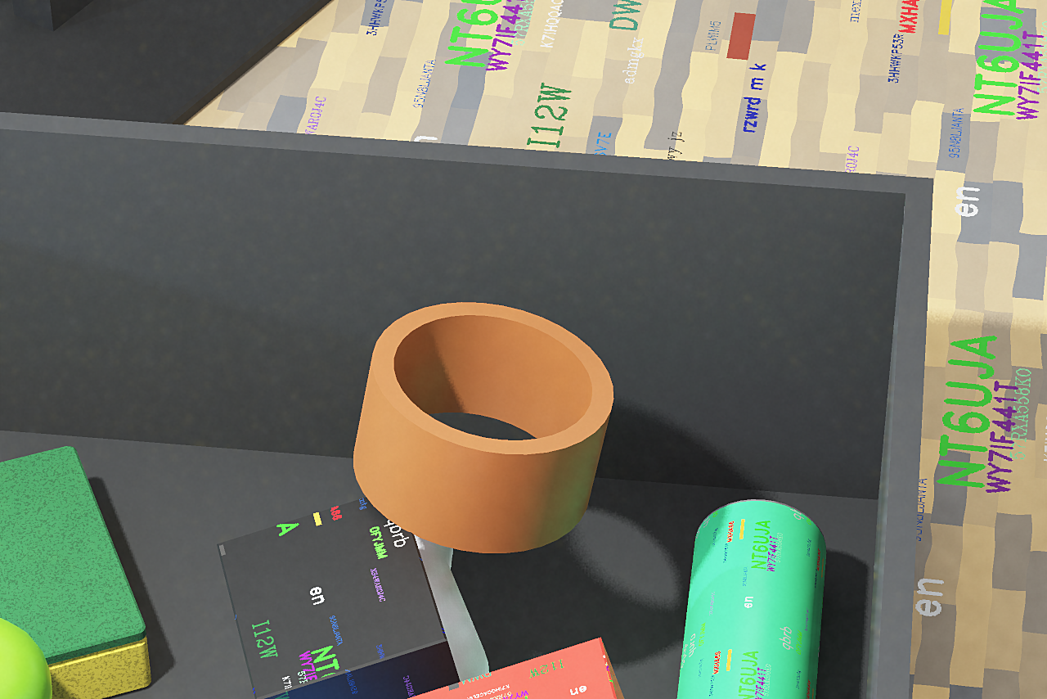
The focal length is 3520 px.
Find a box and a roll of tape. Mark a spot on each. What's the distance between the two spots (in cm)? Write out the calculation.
Box: at (336, 608), depth ≈ 129.5 cm
Roll of tape: at (469, 471), depth ≈ 129.3 cm
Offset in the image plane ≈ 7.1 cm
Depth offset = 129.5 − 129.3 = 0.2 cm
Total distance = √(offset in the image plane² + depth offset²) = √(7.1² + 0.2²) = 7.1 cm
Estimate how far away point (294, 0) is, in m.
1.73
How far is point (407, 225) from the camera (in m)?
1.41
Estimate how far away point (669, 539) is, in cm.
146.3
